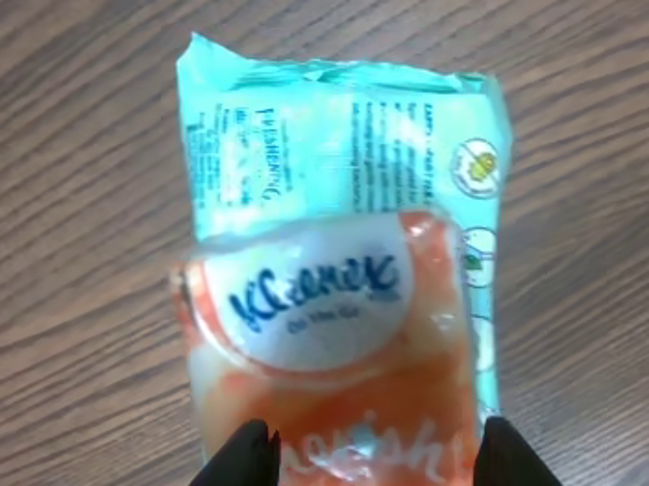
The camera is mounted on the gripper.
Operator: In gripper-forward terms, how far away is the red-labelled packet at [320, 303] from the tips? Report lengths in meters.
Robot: The forward distance from the fingertips along the tool axis to the red-labelled packet at [320, 303] is 0.017 meters.
